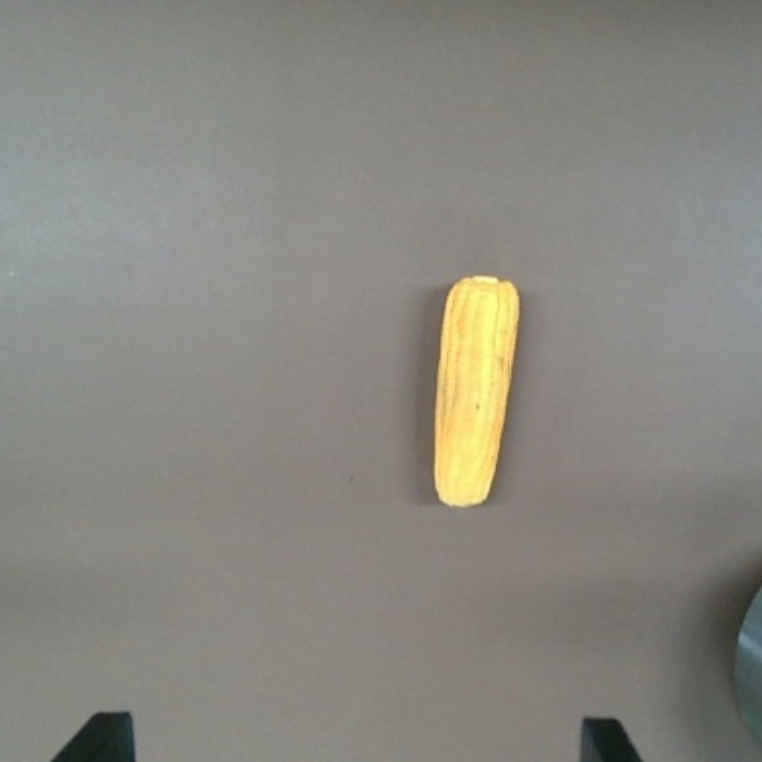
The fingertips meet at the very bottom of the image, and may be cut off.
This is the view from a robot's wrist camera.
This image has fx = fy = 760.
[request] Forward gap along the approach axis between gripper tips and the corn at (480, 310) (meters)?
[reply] About 0.348 meters, forward only.
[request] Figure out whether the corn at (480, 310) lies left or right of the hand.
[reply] Right, that's it.
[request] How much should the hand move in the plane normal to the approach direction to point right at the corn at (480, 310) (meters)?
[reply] It's 0.057 meters right and 0.118 meters up.
